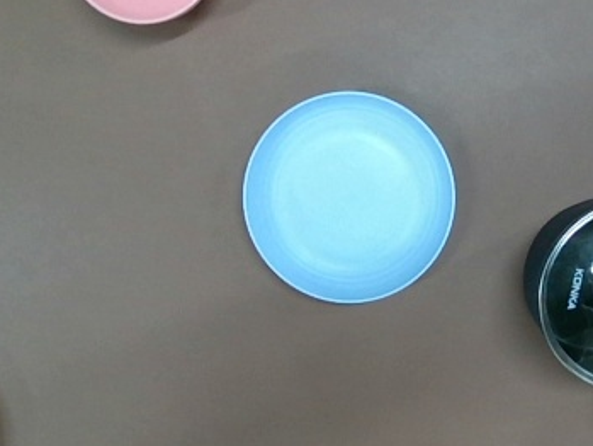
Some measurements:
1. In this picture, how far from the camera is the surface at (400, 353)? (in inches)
The depth is 25.5 in.
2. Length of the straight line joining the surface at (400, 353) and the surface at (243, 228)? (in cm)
About 19.9 cm.
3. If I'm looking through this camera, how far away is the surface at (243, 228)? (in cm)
I'd estimate 66.1 cm.
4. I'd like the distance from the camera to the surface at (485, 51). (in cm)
The surface at (485, 51) sits about 61.2 cm away.
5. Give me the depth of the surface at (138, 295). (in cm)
Estimated at 68.1 cm.
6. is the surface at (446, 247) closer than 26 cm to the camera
no
